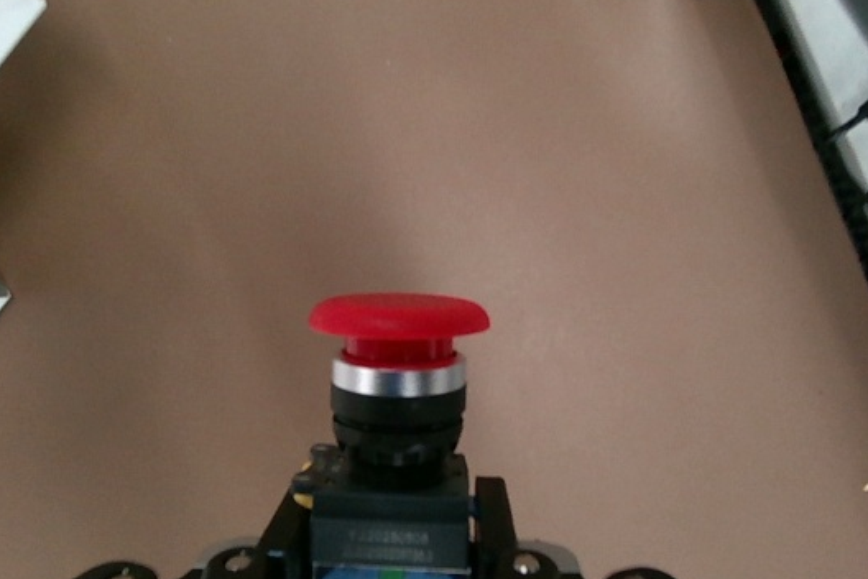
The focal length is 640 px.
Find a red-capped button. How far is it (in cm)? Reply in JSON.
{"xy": [392, 329], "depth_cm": 12.5}
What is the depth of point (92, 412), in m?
0.479
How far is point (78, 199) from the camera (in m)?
0.476
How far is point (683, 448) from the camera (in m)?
0.482
